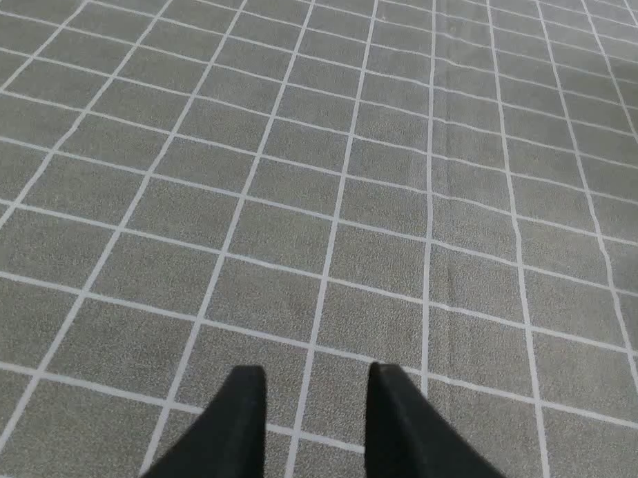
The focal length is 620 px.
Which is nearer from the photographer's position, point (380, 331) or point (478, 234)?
point (380, 331)

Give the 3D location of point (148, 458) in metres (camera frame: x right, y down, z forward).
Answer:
(-0.060, 0.077, 0.217)

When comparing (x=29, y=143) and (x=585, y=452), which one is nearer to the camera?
(x=585, y=452)

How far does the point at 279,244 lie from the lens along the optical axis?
0.302 m

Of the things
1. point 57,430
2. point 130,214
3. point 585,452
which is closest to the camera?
point 57,430

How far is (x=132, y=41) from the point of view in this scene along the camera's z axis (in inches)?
15.91

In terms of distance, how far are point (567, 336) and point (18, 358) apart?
0.239 m

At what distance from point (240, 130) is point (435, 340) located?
0.166 meters

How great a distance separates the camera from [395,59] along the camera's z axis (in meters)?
0.454

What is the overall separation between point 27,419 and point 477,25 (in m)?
0.451

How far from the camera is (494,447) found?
0.811 feet

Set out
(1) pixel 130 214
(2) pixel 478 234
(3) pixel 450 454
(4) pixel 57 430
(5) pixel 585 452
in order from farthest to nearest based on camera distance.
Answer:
(2) pixel 478 234 > (1) pixel 130 214 > (5) pixel 585 452 > (4) pixel 57 430 > (3) pixel 450 454

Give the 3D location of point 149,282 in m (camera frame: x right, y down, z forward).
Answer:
(-0.074, 0.019, 0.271)

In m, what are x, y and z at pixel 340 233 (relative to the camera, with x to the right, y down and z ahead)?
(0.011, -0.003, 0.316)

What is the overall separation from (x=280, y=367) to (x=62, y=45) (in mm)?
261

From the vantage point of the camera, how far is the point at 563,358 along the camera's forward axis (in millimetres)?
286

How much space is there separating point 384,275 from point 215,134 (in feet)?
0.427

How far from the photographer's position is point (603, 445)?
0.258 metres

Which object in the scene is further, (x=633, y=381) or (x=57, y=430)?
(x=633, y=381)

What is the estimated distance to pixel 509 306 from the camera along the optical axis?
30.3cm

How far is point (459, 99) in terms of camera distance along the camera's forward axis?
0.431 metres

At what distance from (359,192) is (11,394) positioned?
19.7 centimetres

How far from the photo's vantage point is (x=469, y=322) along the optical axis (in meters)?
0.291
